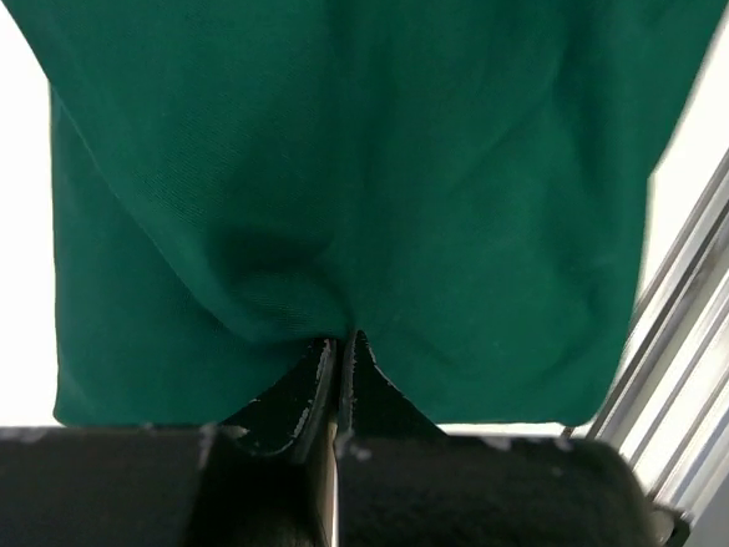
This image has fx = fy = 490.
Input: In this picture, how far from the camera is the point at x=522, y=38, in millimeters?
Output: ~174 millimeters
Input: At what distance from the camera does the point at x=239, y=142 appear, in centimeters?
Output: ~13.8 centimeters
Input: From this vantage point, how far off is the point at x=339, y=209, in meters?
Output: ~0.160 meters
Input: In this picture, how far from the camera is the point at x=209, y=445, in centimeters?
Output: ~3.4 centimeters
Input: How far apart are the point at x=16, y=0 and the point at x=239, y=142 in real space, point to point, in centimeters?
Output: ~6.8 centimeters
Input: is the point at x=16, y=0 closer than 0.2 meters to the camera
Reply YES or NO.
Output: YES
